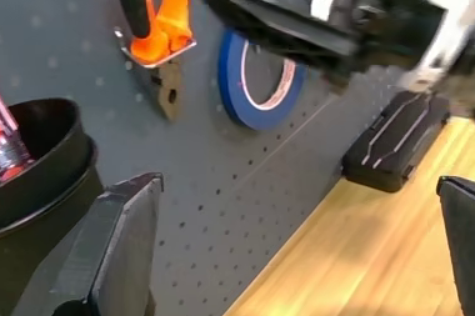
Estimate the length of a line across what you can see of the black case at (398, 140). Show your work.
Physical size ≈ 8.3 cm
Edge pixels: (372, 123), (422, 157)
Apparent size = √((422 - 372)² + (157 - 123)²) = 60 px
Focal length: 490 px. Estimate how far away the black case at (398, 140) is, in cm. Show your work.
Depth = focal length × physical size / apparent size = 490 × 8.3 / 60 = 67.8 cm
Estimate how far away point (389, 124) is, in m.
0.671
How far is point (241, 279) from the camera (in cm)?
50.1
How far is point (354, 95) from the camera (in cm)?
61.7
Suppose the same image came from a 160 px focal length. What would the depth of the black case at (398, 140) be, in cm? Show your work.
Depth = focal length × physical size / apparent size = 160 × 8.3 / 60 = 22.1 cm
